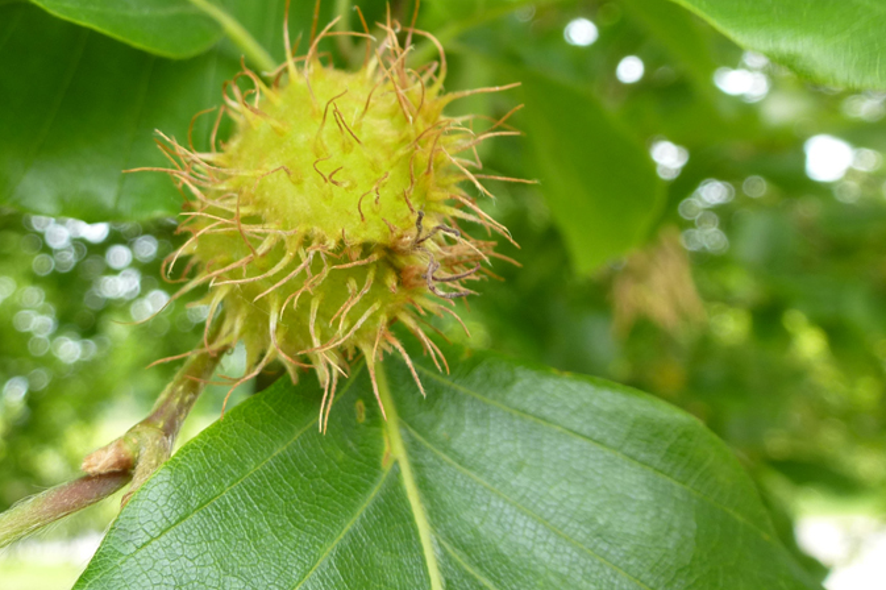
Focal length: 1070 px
What's the spiny green husk's width?
(a) 8.2 cm
(b) 2.4 cm
(c) 4.5 cm
(d) 15.1 cm
b

Edge to edge, how wide is the brown branch, in cm?
0.3 cm

What's the 3D distance the brown branch seen at [154, 426] to the spiny green husk seen at [333, 212], in cm?
1.9 cm

Give the depth of the brown branch relative to the camera.
(a) 33.0 cm
(b) 7.3 cm
(c) 15.5 cm
(d) 70.0 cm
b

